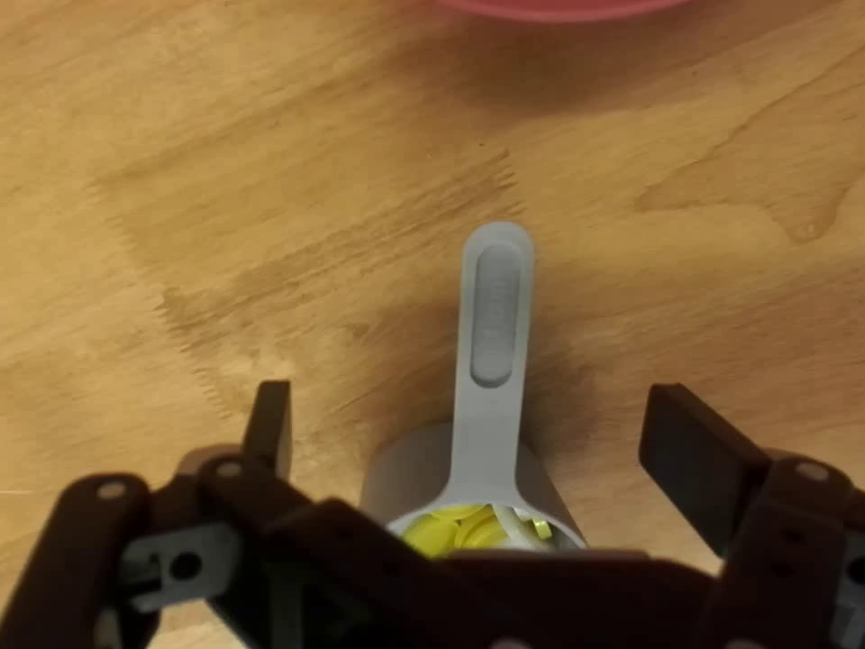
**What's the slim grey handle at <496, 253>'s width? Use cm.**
1.8

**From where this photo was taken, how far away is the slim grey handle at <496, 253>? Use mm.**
171

